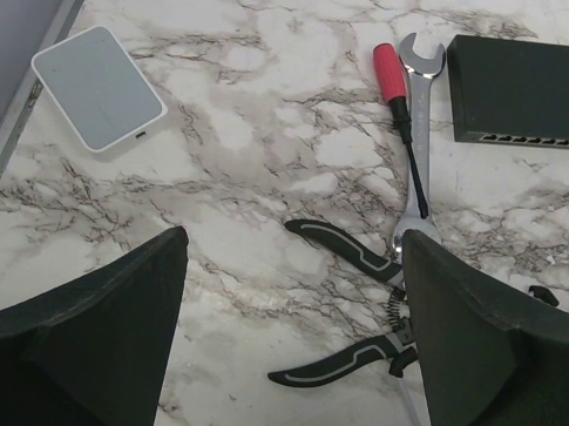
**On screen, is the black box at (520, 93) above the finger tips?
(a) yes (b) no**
a

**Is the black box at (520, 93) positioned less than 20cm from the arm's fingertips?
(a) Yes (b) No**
b

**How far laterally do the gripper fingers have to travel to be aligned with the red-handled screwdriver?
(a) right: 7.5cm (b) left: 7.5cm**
a

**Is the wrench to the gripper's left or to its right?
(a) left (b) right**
b

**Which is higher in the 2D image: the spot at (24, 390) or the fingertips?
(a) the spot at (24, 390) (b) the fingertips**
b

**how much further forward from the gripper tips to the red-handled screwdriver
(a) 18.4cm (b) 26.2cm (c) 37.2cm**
b

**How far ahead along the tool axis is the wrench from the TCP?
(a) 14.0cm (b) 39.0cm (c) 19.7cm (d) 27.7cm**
d

